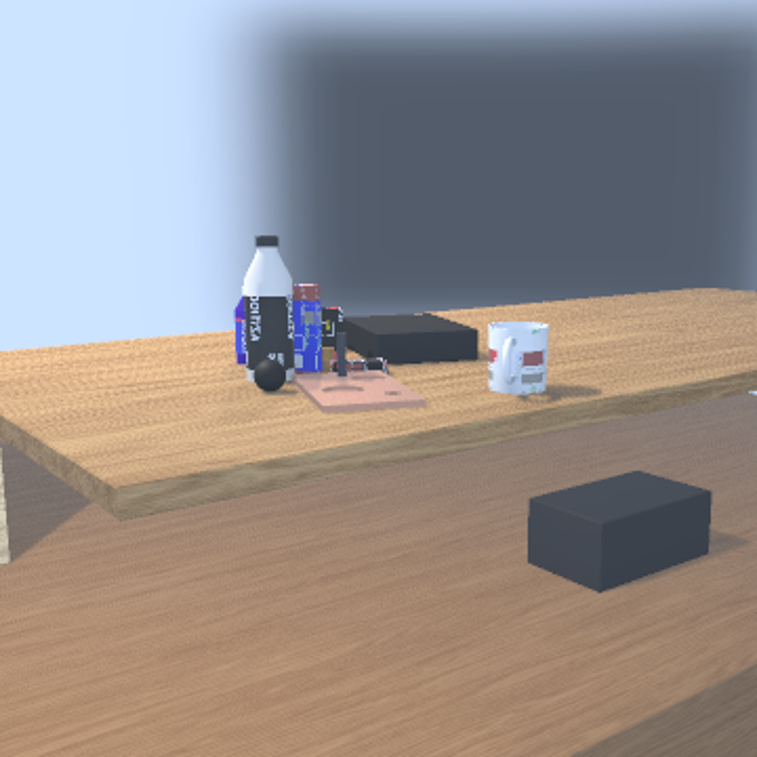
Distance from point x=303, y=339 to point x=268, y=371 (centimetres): 13
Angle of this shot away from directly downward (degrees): 79
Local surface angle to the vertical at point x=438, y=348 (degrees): 0
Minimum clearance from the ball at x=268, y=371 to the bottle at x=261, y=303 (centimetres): 4
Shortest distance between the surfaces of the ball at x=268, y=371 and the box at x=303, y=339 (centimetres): 9
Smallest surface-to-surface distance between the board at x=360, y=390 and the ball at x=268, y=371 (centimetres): 2
